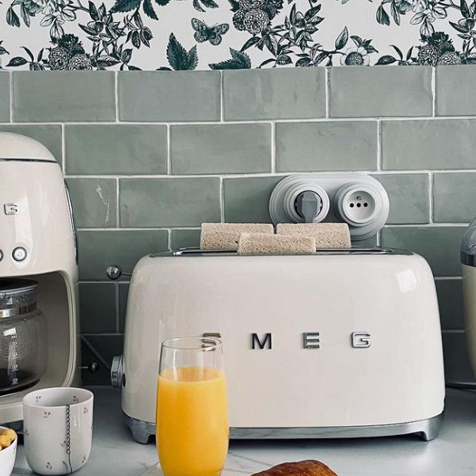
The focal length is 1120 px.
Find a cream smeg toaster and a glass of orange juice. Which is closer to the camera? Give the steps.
Cream smeg toaster: at (295, 340), depth ≈ 125.4 cm
Glass of orange juice: at (192, 413), depth ≈ 112.7 cm
Compare the depths: 112.7 < 125.4
Closer: glass of orange juice
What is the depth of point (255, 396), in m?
1.258
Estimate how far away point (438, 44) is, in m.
1.504
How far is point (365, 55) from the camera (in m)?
1.506
